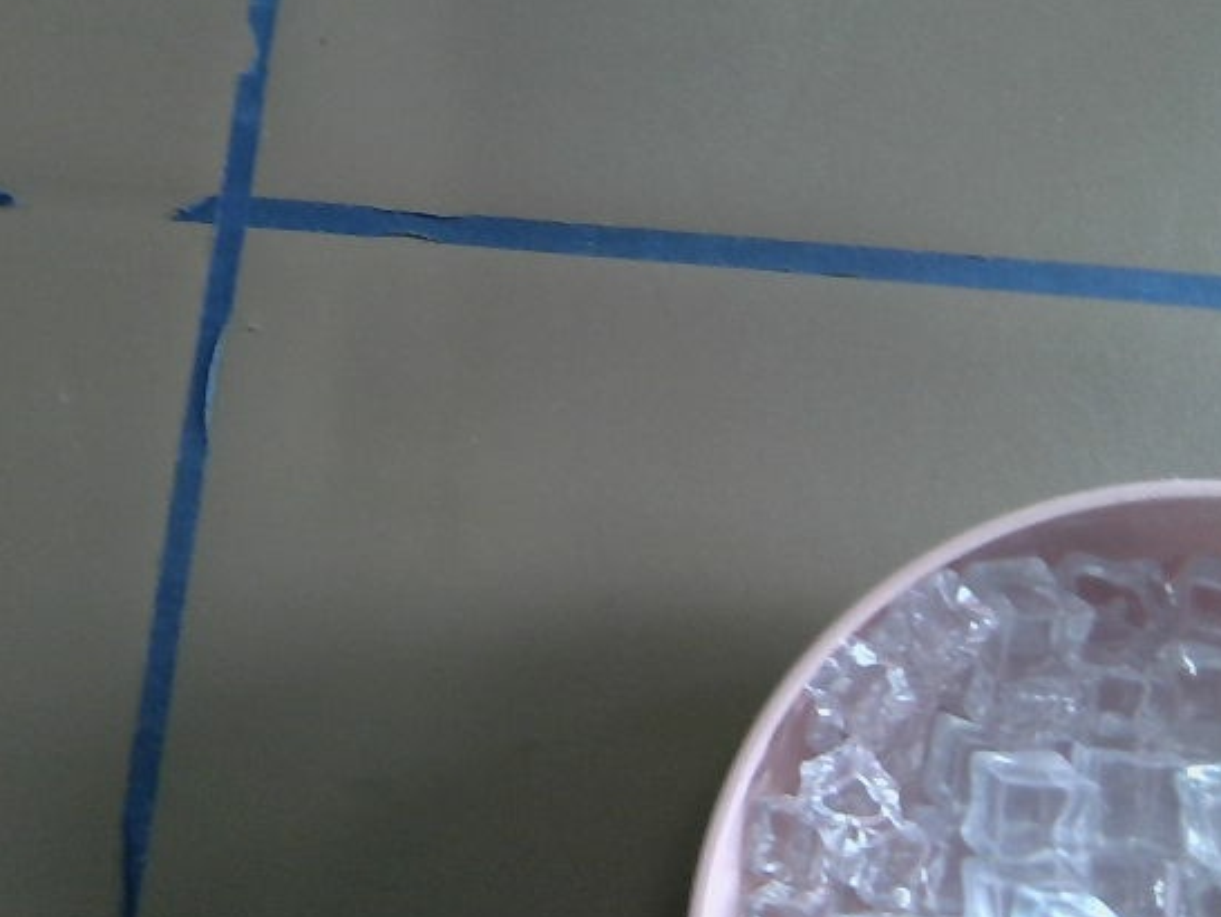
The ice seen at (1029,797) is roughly 1.0 in across.
